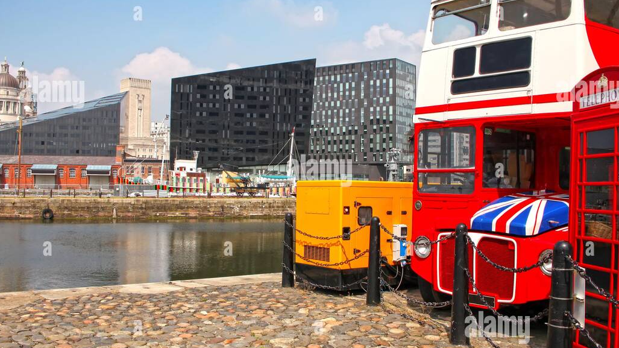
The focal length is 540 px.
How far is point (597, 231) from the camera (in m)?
5.117
